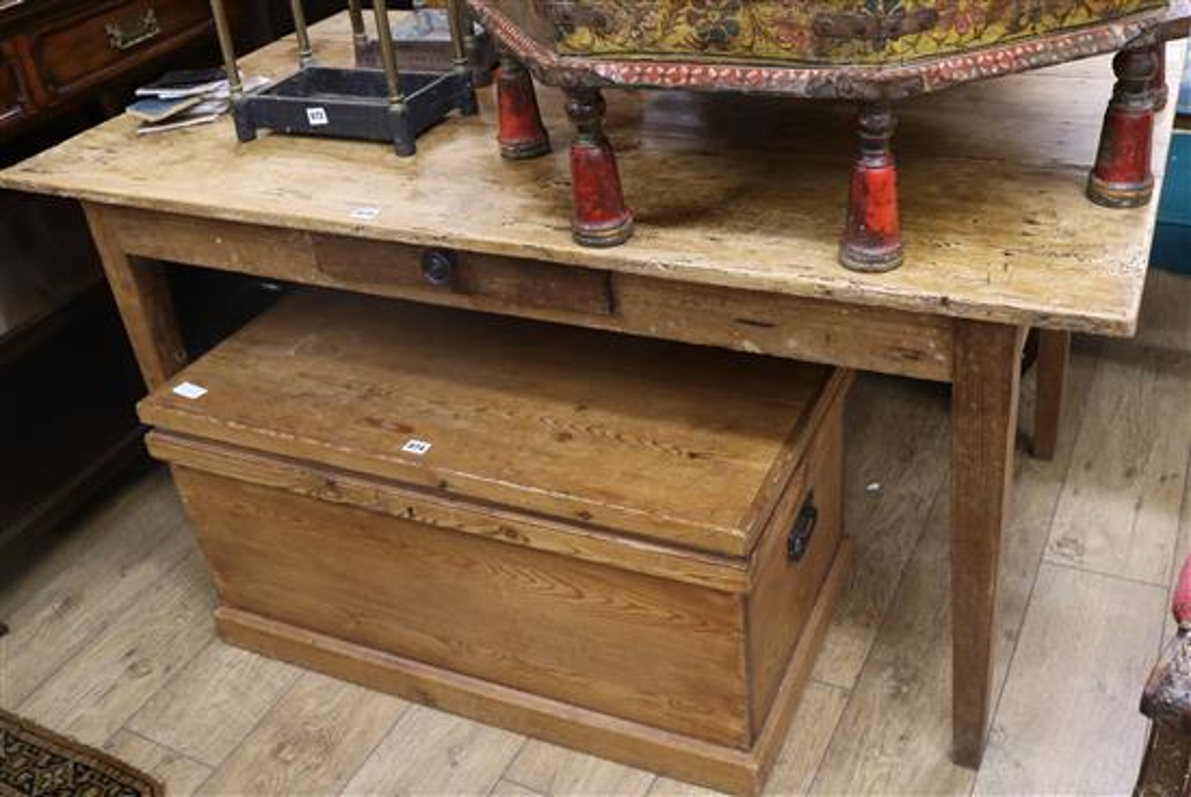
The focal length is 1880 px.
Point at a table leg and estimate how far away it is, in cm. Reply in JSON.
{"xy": [977, 512], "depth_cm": 260.9}
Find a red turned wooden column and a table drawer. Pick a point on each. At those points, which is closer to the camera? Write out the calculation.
Red turned wooden column: at (873, 198), depth ~ 243.2 cm
Table drawer: at (462, 276), depth ~ 273.8 cm
Comparison: 243.2 < 273.8
Answer: red turned wooden column
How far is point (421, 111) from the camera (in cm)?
300.3
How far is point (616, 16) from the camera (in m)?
2.41
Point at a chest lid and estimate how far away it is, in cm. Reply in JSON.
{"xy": [509, 416], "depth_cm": 289.4}
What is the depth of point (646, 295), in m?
2.62
